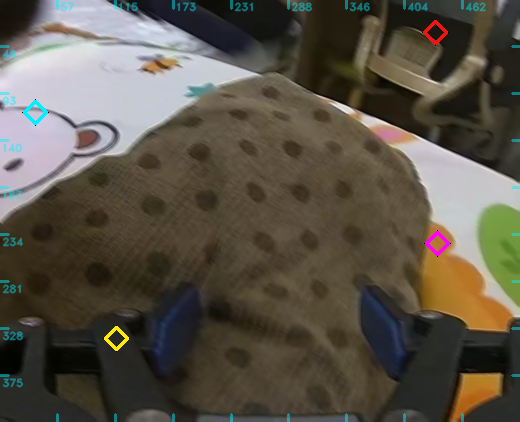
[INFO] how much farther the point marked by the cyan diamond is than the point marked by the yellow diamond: 32.2 centimeters
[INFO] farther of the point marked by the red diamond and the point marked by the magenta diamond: The point marked by the red diamond
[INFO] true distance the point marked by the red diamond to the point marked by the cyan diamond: 114.3 centimeters
